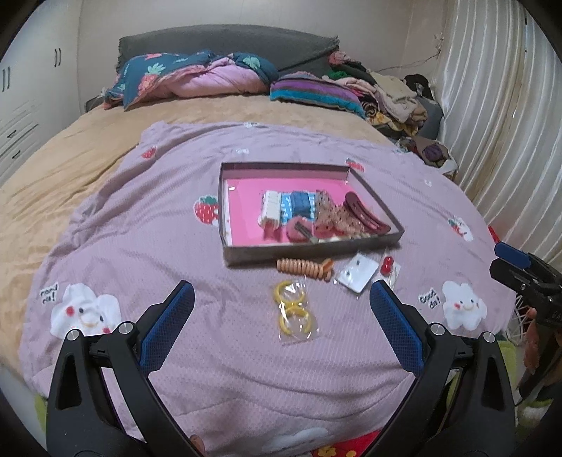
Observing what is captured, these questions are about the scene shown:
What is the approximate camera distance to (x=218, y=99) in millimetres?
1059

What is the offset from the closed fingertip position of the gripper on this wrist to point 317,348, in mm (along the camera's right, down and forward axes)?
(42, 106, 84)

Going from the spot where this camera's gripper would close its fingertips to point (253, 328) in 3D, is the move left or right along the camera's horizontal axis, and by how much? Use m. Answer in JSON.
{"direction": "left", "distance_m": 0.030}

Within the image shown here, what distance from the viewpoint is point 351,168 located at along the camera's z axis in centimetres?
49.3

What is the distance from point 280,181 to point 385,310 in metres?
0.395

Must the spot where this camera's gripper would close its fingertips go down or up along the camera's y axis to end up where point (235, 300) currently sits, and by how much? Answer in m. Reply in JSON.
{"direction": "down", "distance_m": 0.058}

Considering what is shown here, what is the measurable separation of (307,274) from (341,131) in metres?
0.758

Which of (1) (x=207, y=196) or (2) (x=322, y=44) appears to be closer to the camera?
(1) (x=207, y=196)

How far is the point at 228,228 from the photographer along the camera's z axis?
337 mm

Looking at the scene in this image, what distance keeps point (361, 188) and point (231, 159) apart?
1.017 ft

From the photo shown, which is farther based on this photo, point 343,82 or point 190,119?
point 343,82

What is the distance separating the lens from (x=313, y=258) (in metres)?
0.312

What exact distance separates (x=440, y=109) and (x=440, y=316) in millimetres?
2090

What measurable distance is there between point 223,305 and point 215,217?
0.519ft

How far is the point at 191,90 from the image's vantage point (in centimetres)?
101.1

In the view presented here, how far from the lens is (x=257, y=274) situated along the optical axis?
0.922 ft

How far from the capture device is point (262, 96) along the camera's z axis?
119.4cm

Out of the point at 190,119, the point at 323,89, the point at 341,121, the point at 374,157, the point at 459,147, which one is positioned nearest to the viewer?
the point at 374,157

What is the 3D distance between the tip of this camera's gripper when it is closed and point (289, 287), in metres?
0.150

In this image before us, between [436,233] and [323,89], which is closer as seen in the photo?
[436,233]

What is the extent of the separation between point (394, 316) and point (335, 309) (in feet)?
0.630

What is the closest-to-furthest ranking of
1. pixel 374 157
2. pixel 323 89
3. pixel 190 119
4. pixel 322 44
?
pixel 374 157 < pixel 190 119 < pixel 323 89 < pixel 322 44

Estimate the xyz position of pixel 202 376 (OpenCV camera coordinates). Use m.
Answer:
(-0.080, 0.156, 0.172)

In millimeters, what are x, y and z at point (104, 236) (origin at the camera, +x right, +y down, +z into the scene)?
(-299, 21, 278)

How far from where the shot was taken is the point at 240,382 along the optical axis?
17.4 centimetres

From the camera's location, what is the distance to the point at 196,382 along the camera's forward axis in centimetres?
16.6

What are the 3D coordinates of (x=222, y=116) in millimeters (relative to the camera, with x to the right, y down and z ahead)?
(-239, -440, 790)
